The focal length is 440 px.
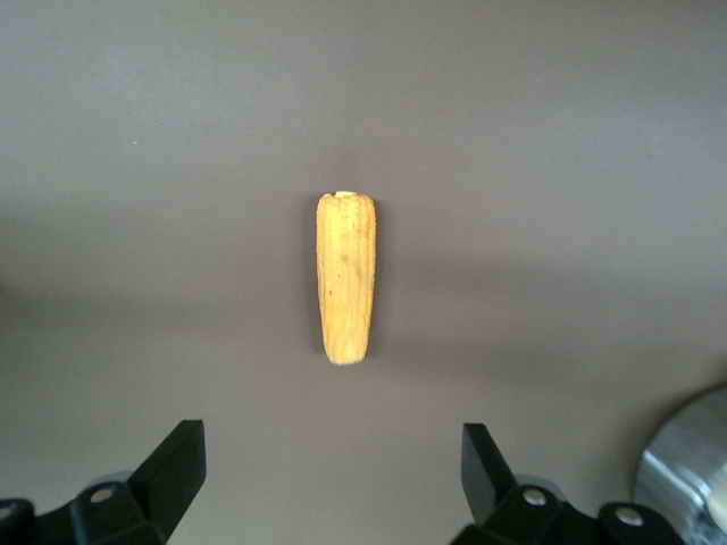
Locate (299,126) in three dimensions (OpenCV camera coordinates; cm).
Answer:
(-5.9, -13.1, 38.7)

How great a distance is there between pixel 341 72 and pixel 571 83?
7.92 inches

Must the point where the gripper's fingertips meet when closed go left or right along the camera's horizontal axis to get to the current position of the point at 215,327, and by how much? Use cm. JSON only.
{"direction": "left", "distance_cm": 13.8}

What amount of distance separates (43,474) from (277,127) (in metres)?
0.443

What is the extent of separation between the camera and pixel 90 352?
43.6 centimetres

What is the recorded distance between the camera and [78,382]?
17.44 inches

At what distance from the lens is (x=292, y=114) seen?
1.264 ft

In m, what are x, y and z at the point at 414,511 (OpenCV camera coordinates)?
(0.052, 0.261, 0.481)

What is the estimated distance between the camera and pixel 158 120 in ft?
1.265

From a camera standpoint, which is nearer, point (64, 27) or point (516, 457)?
point (64, 27)

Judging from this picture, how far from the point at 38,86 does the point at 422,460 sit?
507 mm

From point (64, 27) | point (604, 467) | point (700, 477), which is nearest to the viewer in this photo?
point (64, 27)

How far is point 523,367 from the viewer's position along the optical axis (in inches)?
17.40

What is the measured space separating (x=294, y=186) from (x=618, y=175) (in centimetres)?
29.6

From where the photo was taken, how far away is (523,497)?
0.342 feet

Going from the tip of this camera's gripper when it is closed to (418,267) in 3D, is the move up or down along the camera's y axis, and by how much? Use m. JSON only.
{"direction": "up", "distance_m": 0.066}

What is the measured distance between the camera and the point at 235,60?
1.229ft

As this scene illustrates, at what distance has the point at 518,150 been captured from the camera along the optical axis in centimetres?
39.3

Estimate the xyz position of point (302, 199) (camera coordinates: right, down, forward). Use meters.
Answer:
(-0.058, -0.069, 0.402)

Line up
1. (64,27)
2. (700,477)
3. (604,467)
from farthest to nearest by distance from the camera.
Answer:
(604,467) → (700,477) → (64,27)

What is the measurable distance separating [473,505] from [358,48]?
359mm

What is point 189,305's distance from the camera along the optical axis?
0.425m

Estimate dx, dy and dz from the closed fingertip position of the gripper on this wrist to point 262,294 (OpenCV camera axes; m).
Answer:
(-0.089, -0.040, 0.259)

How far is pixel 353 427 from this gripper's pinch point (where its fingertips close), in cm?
30.9

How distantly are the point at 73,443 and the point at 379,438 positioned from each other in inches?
12.73

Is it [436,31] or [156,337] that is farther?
[156,337]
